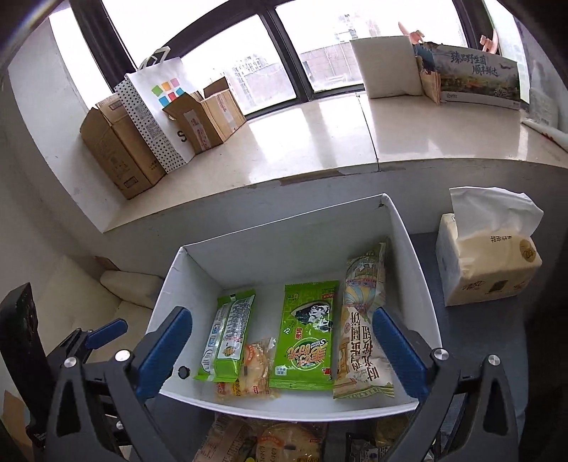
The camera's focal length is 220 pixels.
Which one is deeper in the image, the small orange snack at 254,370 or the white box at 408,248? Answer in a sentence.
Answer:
Of the white box at 408,248 and the small orange snack at 254,370, the one sitting further away is the small orange snack.
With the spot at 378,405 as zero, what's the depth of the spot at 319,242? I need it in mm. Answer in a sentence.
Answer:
The offset in depth of the spot at 319,242 relative to the spot at 378,405 is 97 mm.
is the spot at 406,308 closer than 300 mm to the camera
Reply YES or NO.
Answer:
YES
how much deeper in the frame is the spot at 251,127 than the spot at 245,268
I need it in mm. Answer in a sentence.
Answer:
The depth gap between the spot at 245,268 and the farther spot at 251,127 is 306 mm.
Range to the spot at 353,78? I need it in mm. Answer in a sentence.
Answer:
Relative to the camera, the spot at 353,78 sits at a depth of 563 mm.
